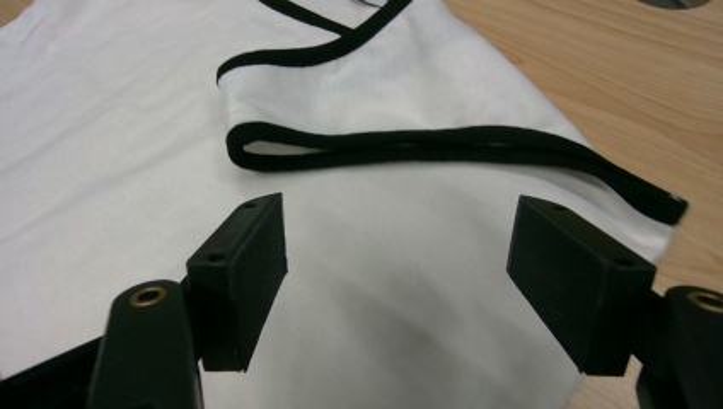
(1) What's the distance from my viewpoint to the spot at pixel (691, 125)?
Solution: 16.2 centimetres
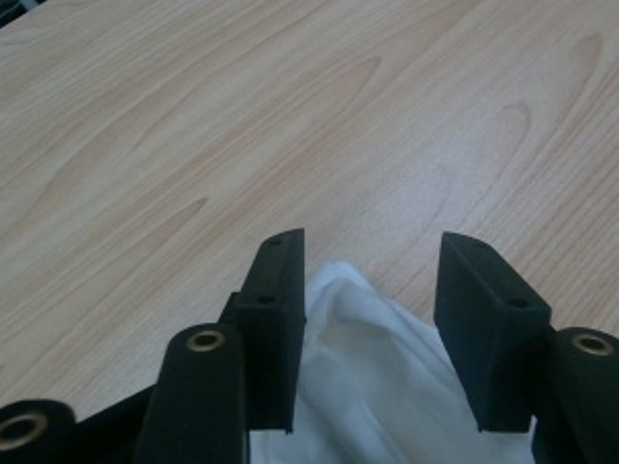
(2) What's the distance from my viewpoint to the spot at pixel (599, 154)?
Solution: 15.5 centimetres
